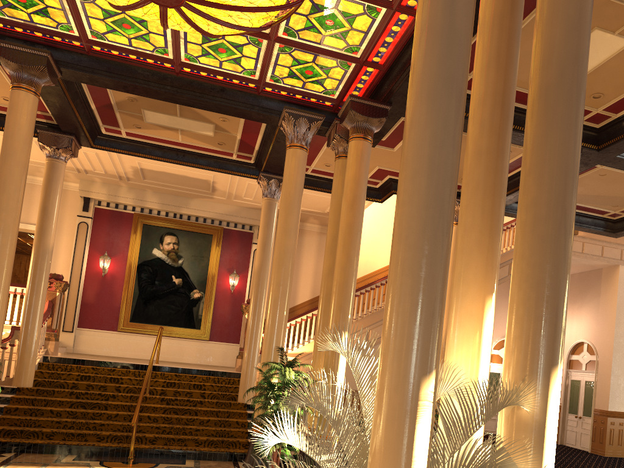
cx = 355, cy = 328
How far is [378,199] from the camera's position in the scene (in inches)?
501

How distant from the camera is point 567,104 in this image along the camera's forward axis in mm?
3246

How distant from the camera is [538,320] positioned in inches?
124

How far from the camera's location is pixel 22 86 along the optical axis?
7.39m

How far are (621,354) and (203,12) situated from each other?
1459cm

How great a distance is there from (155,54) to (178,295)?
8.73 metres

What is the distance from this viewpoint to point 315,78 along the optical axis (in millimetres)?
7960

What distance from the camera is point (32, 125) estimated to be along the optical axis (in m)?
7.53

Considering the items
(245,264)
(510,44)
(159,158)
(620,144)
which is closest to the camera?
(510,44)

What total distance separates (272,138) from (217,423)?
18.3ft

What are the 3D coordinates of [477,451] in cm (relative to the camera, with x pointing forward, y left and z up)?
(326, -77, -76)

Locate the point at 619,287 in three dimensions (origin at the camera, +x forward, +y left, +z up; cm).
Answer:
(1589, -795, 121)

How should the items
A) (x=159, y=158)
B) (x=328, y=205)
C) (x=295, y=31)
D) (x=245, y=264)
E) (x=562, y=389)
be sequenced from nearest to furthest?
1. (x=295, y=31)
2. (x=159, y=158)
3. (x=328, y=205)
4. (x=245, y=264)
5. (x=562, y=389)

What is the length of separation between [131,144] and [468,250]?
963 centimetres

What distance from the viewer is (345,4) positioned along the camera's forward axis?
246 inches

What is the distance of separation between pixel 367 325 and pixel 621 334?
8031 millimetres

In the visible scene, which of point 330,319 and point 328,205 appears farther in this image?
point 328,205

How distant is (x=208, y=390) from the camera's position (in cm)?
1156

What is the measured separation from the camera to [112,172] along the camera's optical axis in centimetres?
1381

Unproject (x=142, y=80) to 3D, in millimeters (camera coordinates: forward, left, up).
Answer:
(8084, 3270, 3788)

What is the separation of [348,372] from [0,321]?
25.6 ft

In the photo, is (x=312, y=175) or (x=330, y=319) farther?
(x=312, y=175)

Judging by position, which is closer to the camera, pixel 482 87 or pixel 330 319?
pixel 482 87
